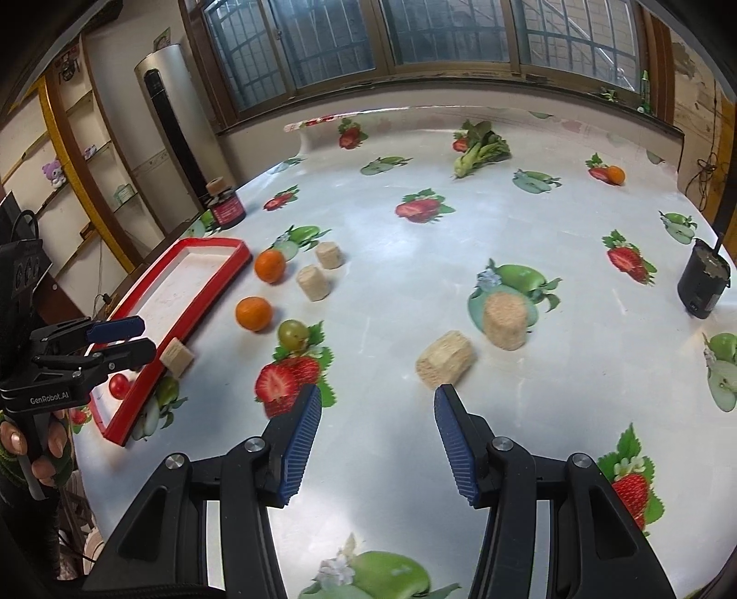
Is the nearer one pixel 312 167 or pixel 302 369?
pixel 302 369

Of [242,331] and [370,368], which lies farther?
[242,331]

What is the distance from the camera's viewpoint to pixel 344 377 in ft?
0.687

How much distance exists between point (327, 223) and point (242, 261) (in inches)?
4.83

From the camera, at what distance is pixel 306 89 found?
1274 mm

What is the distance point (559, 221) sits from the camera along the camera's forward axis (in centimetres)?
27.7

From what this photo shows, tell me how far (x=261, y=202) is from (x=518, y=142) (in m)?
0.507

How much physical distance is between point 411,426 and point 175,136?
6.989ft

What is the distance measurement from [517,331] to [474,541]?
0.140 meters

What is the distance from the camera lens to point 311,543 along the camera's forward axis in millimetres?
133

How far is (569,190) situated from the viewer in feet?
1.050

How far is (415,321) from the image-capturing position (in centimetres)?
22.9

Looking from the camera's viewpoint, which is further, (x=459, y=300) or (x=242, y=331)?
(x=242, y=331)

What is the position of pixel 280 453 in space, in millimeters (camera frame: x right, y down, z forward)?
(-29, 41, 76)

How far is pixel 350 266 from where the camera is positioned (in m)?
0.290

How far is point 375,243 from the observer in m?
0.307

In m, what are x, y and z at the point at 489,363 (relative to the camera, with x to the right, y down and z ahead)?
(0.082, 0.033, 0.192)

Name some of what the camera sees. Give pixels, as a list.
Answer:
- black cup (704,287)
